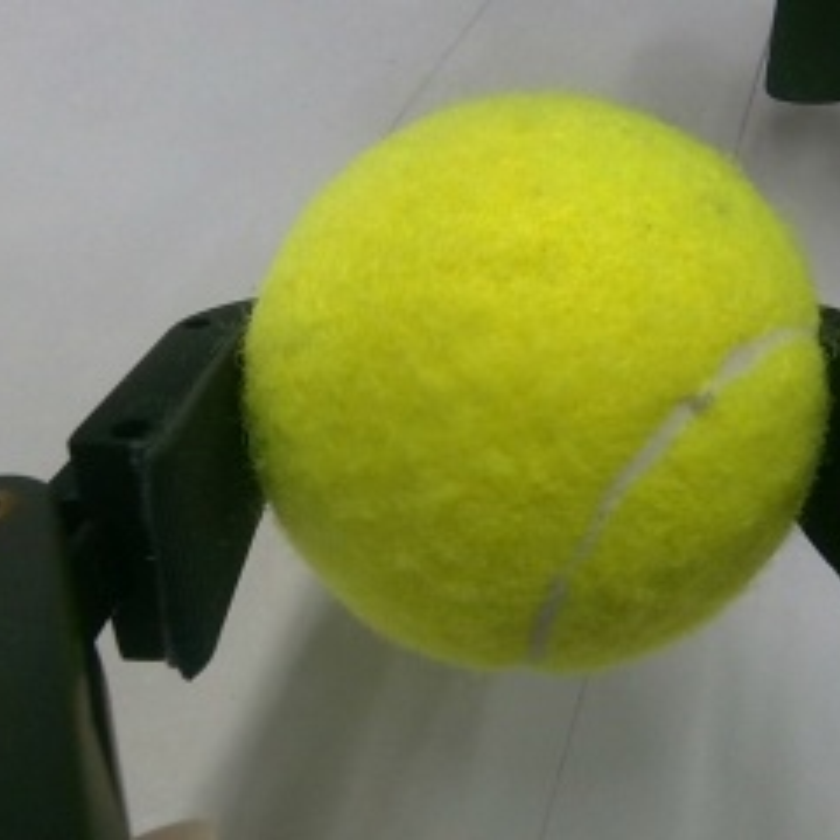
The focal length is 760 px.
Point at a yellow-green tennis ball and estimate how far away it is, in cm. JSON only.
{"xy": [537, 400], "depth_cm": 5.7}
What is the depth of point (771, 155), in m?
0.241
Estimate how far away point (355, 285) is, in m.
0.062
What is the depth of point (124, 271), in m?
0.165
